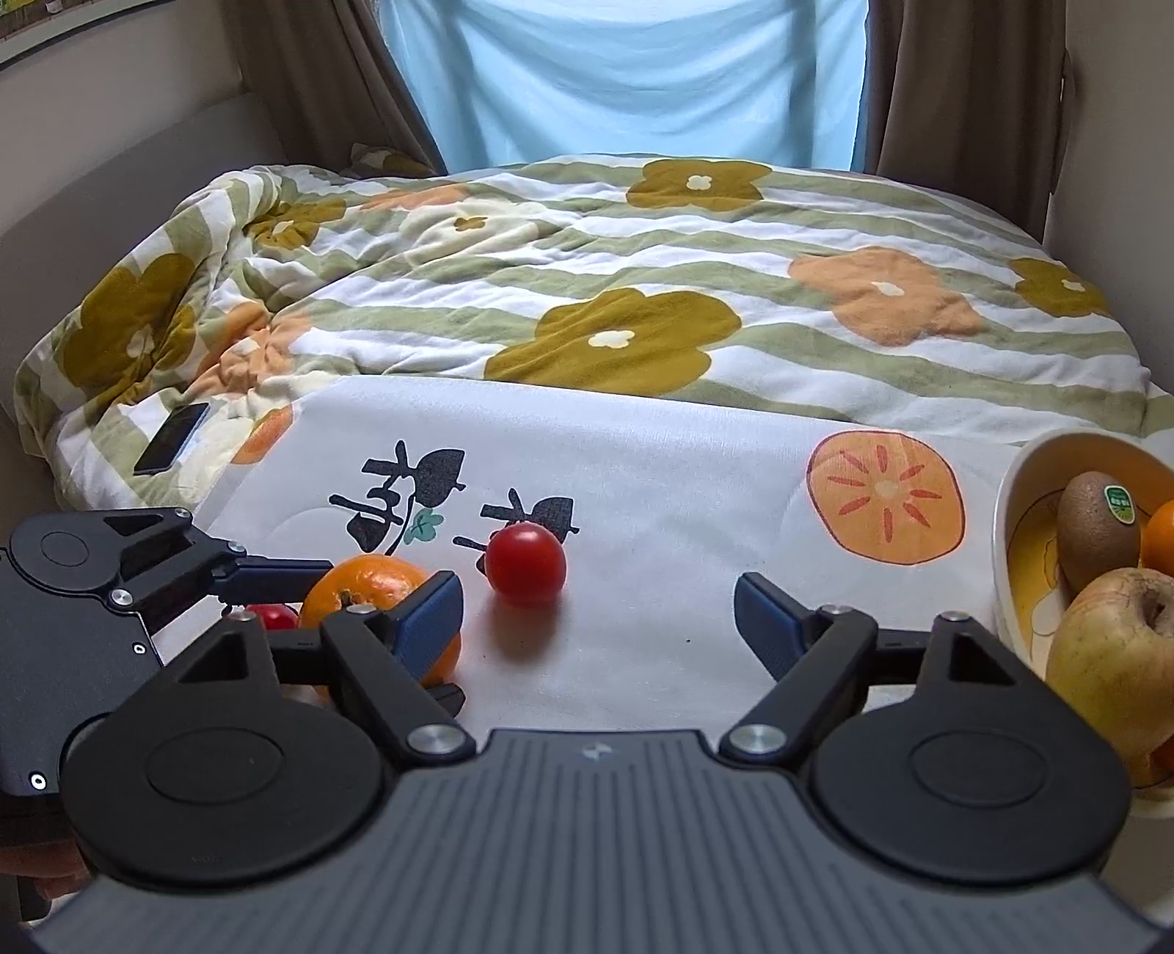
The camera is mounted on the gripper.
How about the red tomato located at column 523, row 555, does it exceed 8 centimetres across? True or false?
false
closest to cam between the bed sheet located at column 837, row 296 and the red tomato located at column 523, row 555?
The red tomato sits closer.
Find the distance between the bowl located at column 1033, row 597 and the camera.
The depth is 17.0 centimetres.
